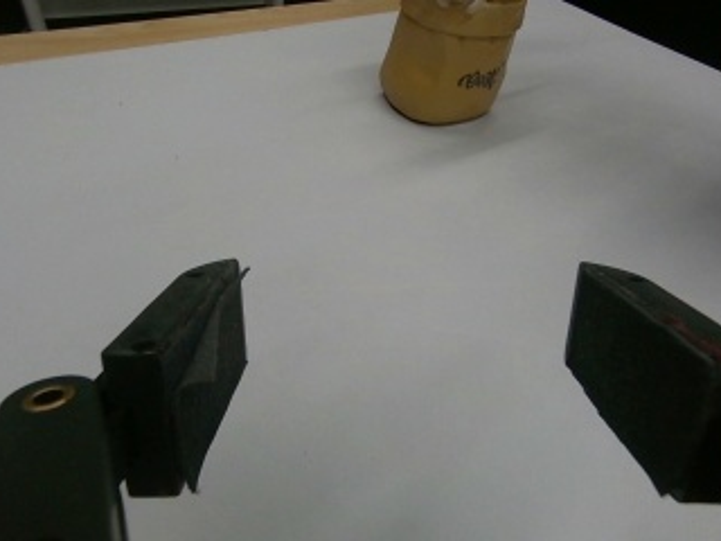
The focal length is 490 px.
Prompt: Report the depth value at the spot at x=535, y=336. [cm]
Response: 21.7 cm

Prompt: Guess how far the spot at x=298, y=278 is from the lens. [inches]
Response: 8.7 in

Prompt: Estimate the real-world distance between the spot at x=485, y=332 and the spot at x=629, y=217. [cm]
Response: 14.5 cm

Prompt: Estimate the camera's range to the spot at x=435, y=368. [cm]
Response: 19.9 cm

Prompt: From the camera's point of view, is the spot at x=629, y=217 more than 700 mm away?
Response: nope

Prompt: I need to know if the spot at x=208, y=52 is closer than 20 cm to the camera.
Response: nope

